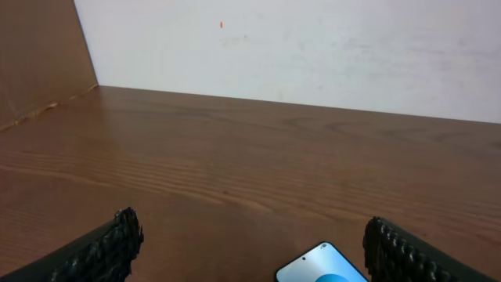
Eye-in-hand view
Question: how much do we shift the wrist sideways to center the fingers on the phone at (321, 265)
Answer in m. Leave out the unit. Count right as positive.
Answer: 0.068

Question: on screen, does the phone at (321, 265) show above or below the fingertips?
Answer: below

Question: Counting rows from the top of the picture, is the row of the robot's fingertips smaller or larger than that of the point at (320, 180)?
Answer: larger

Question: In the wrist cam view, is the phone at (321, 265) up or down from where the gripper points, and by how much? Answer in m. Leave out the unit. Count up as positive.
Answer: -0.148

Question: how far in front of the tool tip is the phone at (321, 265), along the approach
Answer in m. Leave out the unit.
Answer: 0.099

